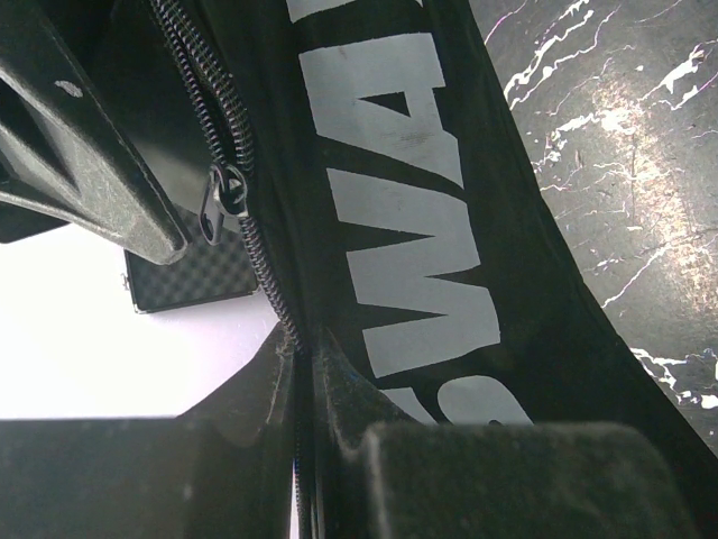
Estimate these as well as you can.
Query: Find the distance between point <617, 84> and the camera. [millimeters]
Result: It's 289 millimeters away.
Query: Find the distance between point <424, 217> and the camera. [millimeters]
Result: It's 167 millimeters away.
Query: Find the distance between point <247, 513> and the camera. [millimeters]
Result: It's 51 millimeters away.
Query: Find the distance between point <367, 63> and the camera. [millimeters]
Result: It's 154 millimeters away.
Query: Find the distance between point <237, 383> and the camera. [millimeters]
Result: It's 93 millimeters away.
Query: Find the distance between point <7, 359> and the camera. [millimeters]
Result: It's 645 millimeters away.
